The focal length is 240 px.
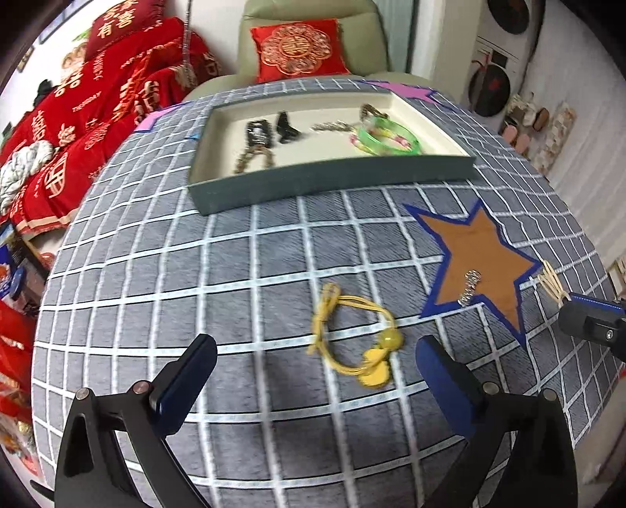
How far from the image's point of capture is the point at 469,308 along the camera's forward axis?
0.138 m

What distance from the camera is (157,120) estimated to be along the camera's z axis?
1.148 ft

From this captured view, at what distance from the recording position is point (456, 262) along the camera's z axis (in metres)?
0.158

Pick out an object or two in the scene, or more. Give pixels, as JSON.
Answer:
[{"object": "beaded strand", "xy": [250, 154]}]

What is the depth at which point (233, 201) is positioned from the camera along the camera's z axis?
0.182 metres

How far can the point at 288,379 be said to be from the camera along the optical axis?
11.8 cm

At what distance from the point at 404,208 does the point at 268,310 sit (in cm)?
13.4

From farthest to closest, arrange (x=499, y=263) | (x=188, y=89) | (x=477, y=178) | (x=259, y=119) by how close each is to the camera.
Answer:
1. (x=188, y=89)
2. (x=259, y=119)
3. (x=477, y=178)
4. (x=499, y=263)

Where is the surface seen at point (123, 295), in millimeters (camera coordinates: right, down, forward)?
(-148, 22, 142)

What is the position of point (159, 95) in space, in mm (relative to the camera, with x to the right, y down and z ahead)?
(-593, -655, 594)

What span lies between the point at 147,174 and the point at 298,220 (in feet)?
0.703

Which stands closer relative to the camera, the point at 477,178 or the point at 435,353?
the point at 435,353

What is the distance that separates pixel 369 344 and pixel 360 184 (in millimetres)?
135

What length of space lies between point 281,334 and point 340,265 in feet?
0.189

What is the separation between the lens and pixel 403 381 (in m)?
0.115

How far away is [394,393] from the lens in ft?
0.367

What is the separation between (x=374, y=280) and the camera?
0.150 meters

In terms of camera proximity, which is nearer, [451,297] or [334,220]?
[451,297]
